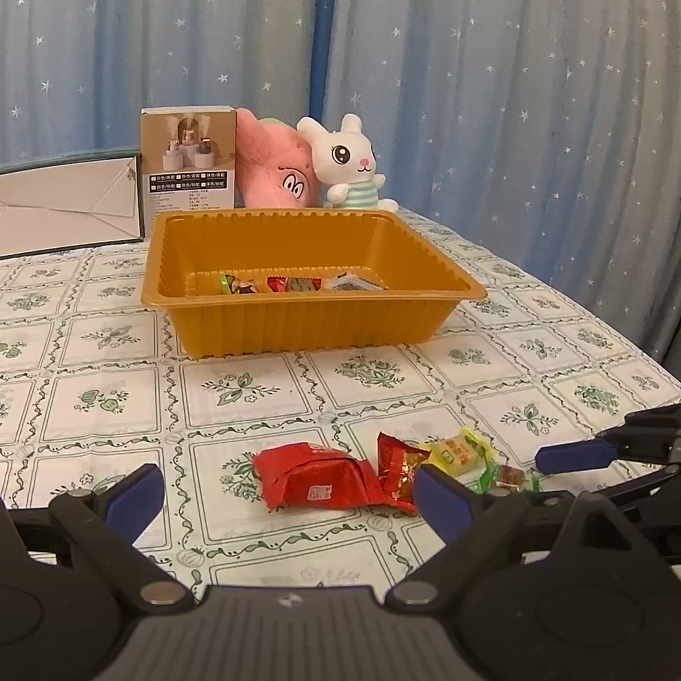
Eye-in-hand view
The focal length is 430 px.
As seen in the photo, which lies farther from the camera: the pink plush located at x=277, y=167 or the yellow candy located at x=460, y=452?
The pink plush is further.
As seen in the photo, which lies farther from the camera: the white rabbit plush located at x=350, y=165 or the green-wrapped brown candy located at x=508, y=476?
The white rabbit plush is further.
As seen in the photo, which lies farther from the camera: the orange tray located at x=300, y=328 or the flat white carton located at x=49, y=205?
The flat white carton is further.
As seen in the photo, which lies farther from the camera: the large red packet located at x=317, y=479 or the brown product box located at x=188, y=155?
The brown product box is further.
